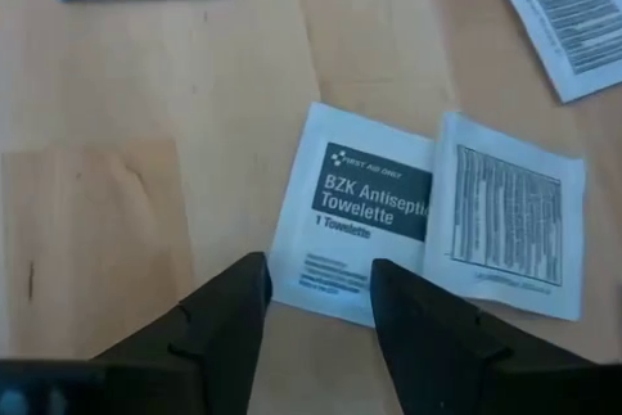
object width the white towelette packet (millimeters): 42
the white towelette packet depth from viewpoint (millimeters): 116
